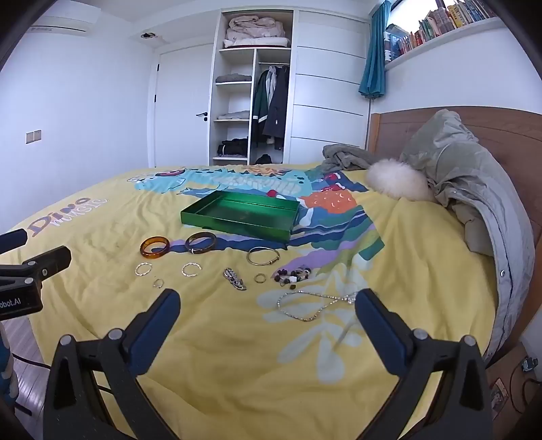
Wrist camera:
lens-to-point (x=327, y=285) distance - 13.8 in
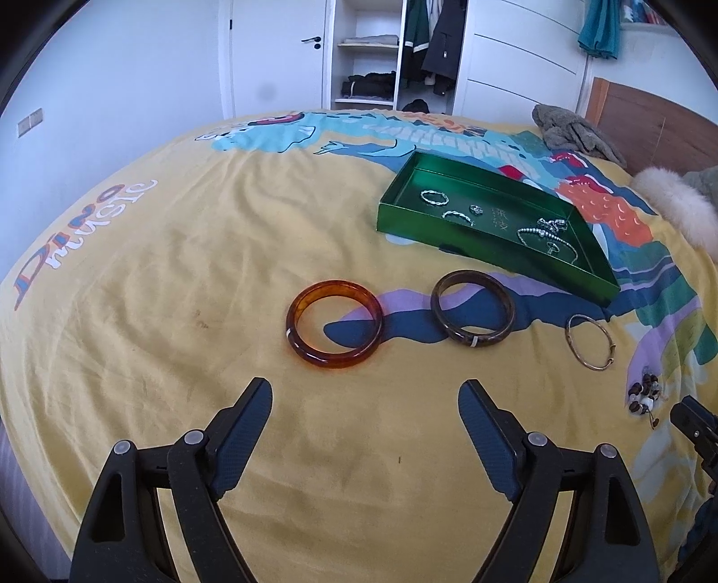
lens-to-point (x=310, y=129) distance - 23.2 in
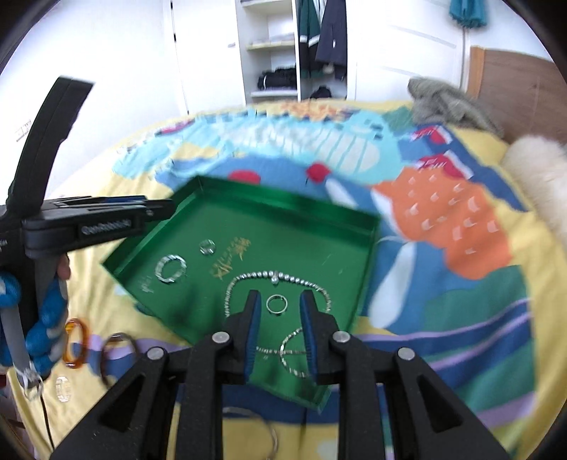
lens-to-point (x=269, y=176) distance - 14.3 in
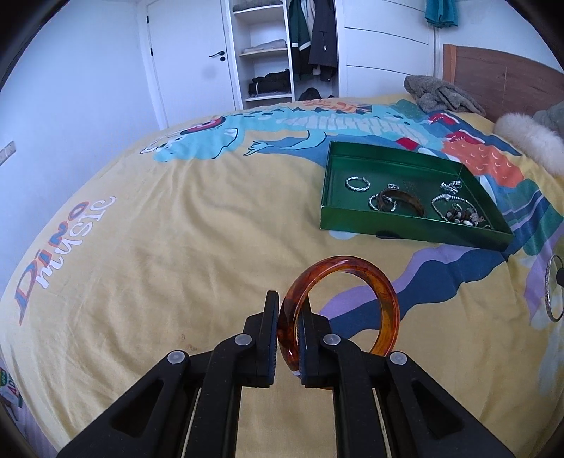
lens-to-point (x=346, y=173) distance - 13.9 in
